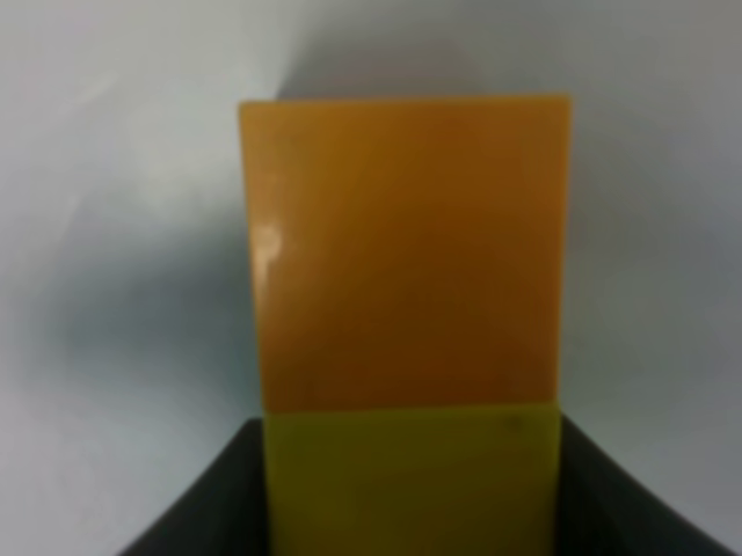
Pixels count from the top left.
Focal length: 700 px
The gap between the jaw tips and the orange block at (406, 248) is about 4 centimetres.
